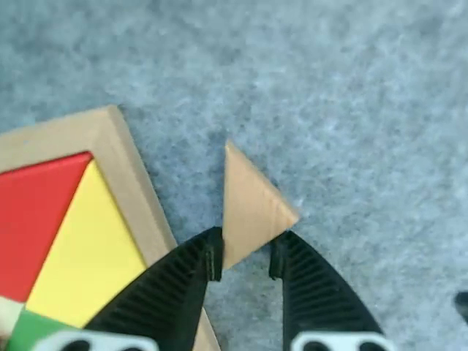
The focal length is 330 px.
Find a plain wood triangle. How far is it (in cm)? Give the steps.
Pixel: (257, 213)
Edges: (224, 204), (288, 204)
Size in the image = 288 - 224 = 64 px
Actual size ≈ 2.1 cm
Distance = focal length * actual size / size in the image = 330 * 2.1 / 64 = 10.8 cm
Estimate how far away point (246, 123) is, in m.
0.101
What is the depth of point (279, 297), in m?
0.134
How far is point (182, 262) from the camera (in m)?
0.101
